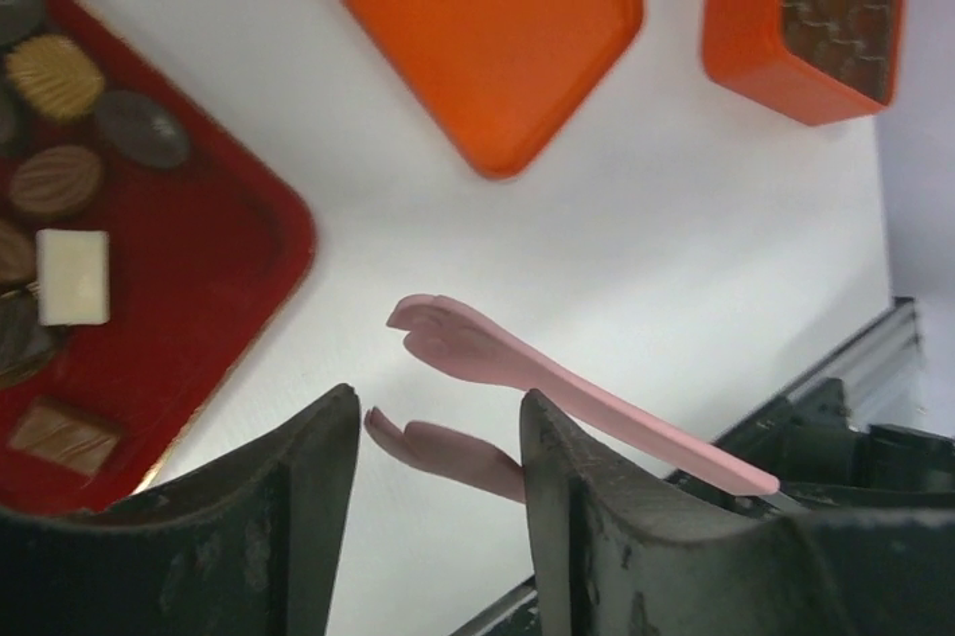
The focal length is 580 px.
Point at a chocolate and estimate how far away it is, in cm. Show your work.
Location: (143, 131)
Opposite edges: (122, 153), (162, 106)
Apparent span = sqrt((162 - 122)**2 + (153 - 106)**2) = 62 px
Real span ~ 2.5 cm
Depth = focal length * real span / apparent span = 580 * 2.5 / 62 = 23.4 cm
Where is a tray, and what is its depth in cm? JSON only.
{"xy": [207, 222], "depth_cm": 26.0}
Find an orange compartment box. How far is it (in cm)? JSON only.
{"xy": [800, 54], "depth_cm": 43.1}
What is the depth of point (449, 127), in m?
0.325
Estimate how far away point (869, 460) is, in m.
0.446
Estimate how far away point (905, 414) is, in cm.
67.5
